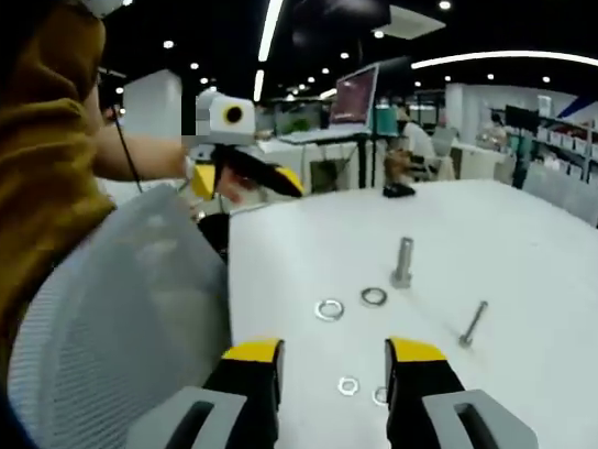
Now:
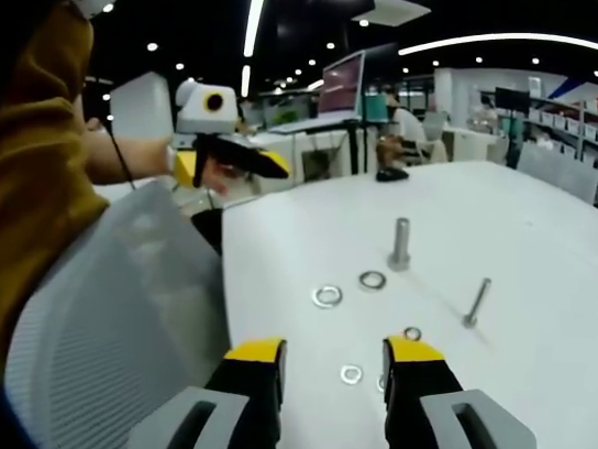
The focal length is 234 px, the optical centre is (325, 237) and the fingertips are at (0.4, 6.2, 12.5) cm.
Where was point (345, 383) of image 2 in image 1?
[342, 394]
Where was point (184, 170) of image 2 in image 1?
[202, 184]
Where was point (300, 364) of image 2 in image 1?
[300, 372]
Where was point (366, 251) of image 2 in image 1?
[369, 267]
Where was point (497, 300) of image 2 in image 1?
[495, 322]
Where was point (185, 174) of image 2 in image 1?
[203, 188]
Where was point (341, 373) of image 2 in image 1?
[338, 385]
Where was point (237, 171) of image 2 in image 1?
[253, 183]
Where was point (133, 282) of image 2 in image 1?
[138, 283]
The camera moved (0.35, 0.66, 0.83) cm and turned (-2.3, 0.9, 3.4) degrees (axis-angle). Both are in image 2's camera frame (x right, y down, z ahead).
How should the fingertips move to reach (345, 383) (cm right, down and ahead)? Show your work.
Same point in image 1: (342, 394)
Lens distortion: too large to triangulate
Depth by eye ~ 16.9 cm
Right of the camera ~ 1.7 cm
Down from the camera ~ 12.3 cm
From the fingertips = (right, down, depth) - fingertips = (1.7, 12.3, 16.9) - (0.4, 6.2, 12.5) = (1.3, 6.1, 4.4) cm
Would the fingertips close on that exact spot? no
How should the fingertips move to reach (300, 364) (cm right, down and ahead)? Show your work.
Same point in image 1: (300, 372)
Lens distortion: too large to triangulate
Depth by eye ~ 18.8 cm
Right of the camera ~ -2.2 cm
Down from the camera ~ 11.5 cm
From the fingertips = (right, down, depth) - fingertips = (-2.2, 11.5, 18.8) - (0.4, 6.2, 12.5) = (-2.6, 5.3, 6.3) cm
Would the fingertips close on that exact spot? no
